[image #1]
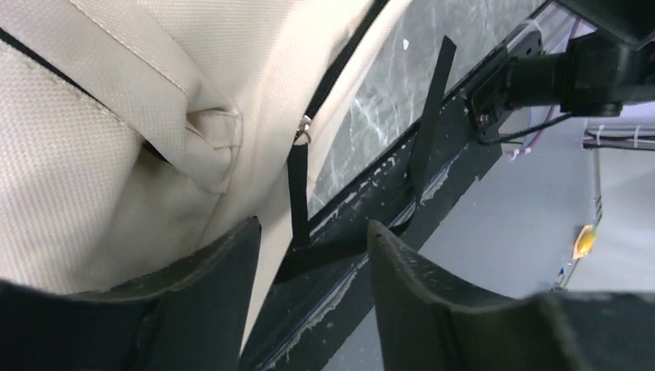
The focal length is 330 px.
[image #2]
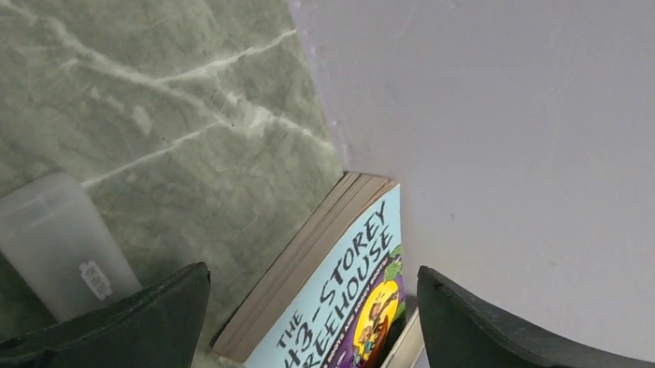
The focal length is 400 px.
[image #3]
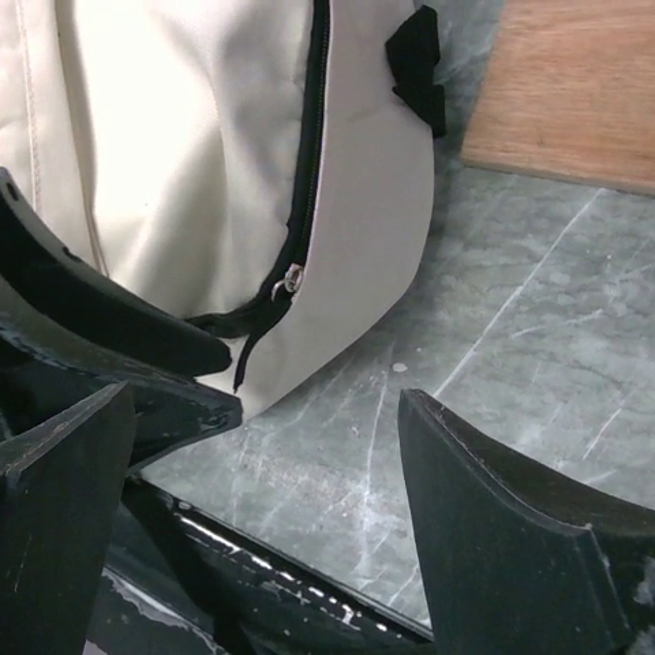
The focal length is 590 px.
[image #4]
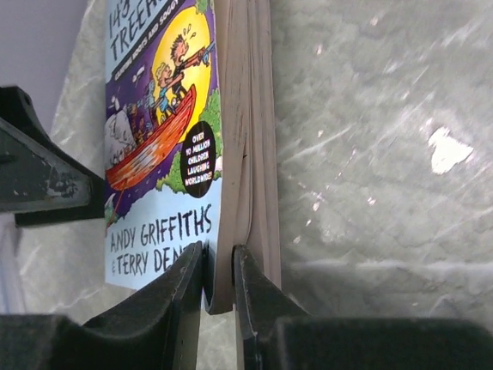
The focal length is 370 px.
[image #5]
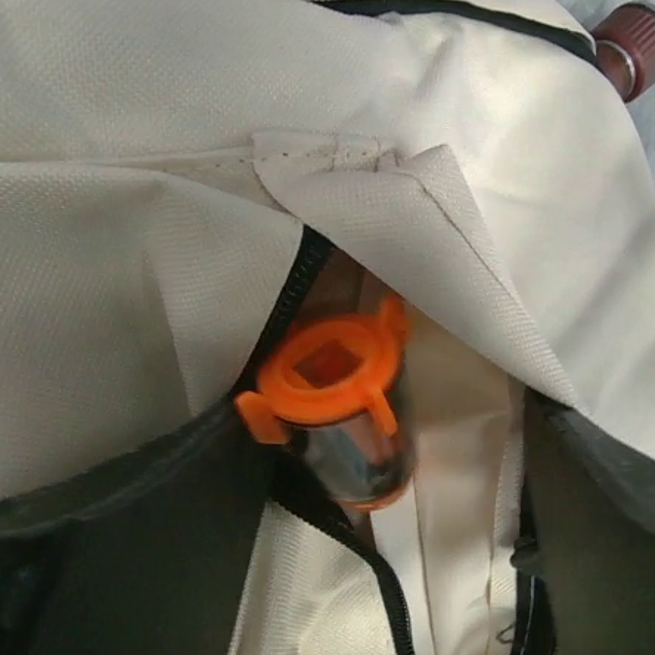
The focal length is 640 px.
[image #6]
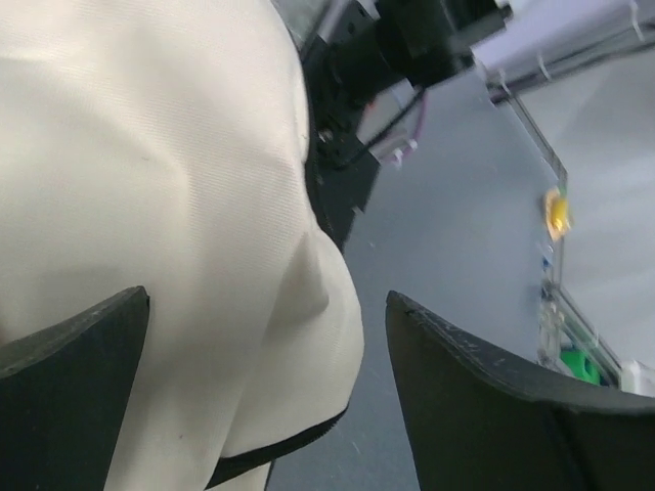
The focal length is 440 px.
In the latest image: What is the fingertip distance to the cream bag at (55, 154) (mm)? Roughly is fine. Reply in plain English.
Distance is 89 millimetres.
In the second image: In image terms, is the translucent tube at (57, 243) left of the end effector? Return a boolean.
True
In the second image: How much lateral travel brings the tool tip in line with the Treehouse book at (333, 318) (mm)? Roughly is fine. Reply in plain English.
Something like 10 millimetres to the right.
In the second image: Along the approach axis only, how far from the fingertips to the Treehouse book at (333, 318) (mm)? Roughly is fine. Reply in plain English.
About 20 millimetres.
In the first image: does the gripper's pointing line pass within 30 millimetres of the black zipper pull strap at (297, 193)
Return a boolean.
True
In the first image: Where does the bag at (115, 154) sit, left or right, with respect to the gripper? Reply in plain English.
Pretty sure it's left.
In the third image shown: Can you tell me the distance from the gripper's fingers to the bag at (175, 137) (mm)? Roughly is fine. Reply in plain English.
171 millimetres from the fingertips.
